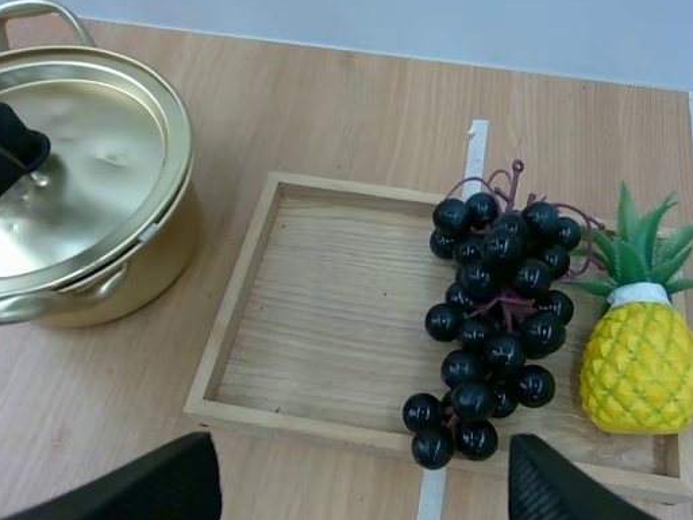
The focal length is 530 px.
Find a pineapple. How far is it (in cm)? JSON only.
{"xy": [642, 370], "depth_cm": 24.0}
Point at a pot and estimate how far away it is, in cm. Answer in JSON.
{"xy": [92, 208], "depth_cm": 26.3}
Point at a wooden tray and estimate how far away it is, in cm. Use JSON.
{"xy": [318, 353], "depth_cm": 29.9}
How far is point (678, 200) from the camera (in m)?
0.361
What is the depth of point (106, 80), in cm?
30.2
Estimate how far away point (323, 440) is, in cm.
27.1
